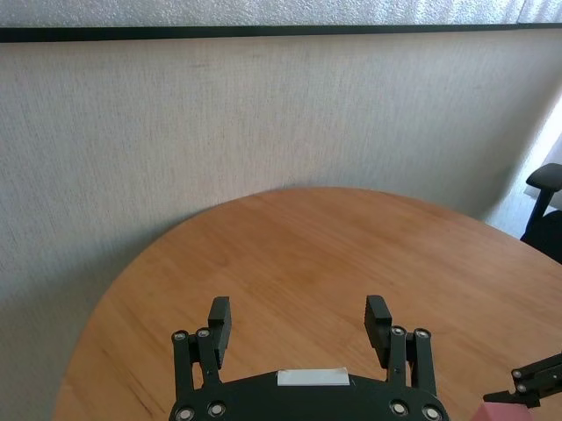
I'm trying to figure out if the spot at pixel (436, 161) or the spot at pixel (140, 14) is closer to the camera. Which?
spot at pixel (140, 14)
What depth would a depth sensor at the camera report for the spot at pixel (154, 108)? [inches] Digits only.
16.1
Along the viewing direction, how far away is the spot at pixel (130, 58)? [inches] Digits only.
14.5
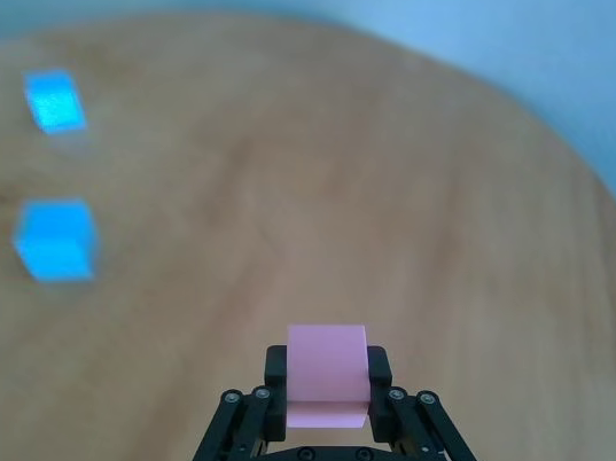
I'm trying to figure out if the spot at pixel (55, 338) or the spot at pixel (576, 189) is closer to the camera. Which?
spot at pixel (55, 338)
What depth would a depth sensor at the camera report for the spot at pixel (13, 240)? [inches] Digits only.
10.5
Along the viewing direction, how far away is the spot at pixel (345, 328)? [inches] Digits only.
6.7
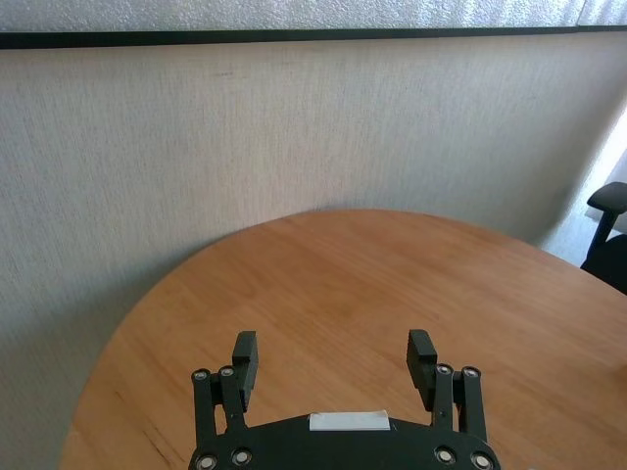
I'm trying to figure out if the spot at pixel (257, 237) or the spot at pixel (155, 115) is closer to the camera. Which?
spot at pixel (155, 115)
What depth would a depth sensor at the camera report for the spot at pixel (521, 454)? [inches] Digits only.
11.5
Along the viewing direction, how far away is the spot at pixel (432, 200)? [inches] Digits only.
30.1
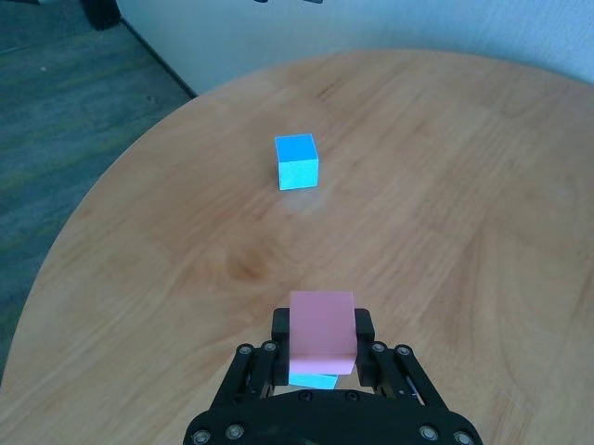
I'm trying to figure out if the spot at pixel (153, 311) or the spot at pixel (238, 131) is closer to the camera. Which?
spot at pixel (153, 311)
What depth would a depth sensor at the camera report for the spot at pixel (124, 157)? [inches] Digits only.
12.5
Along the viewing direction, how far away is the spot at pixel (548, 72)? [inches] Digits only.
15.7
